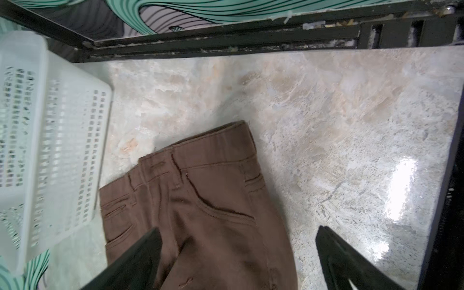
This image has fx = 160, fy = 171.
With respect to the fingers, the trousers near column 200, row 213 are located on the left.
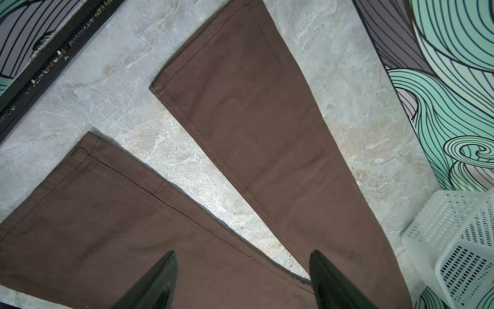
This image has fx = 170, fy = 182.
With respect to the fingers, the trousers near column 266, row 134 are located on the right.
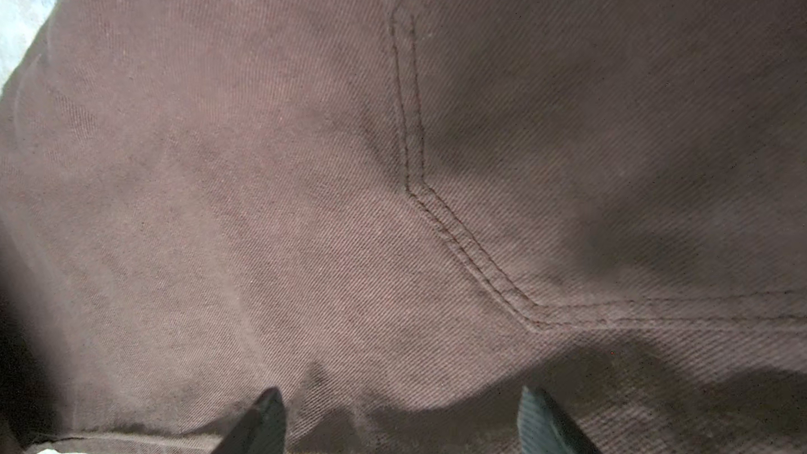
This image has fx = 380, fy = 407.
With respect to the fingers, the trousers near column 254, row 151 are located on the left.
